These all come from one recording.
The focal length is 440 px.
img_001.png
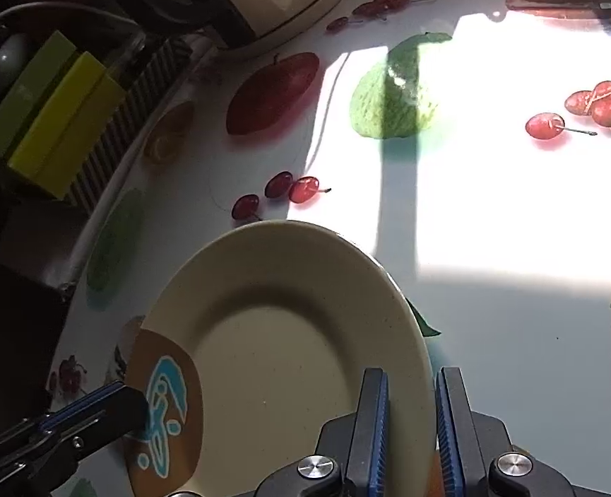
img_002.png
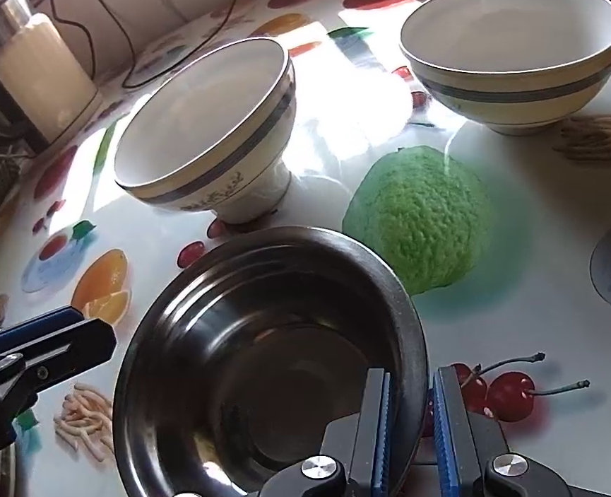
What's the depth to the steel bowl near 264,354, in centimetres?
18.1
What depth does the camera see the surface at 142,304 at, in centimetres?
25.7
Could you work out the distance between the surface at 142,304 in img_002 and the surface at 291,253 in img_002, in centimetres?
13.4
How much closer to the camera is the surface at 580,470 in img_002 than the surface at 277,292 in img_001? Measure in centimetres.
5.9
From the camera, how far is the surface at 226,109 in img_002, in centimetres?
25.0
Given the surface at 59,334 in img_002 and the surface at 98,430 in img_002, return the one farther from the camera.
surface at 98,430 in img_002
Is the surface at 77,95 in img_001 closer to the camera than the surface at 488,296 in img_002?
No
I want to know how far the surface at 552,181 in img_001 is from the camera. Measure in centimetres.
16.2
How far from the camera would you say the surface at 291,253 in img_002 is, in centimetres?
17.0
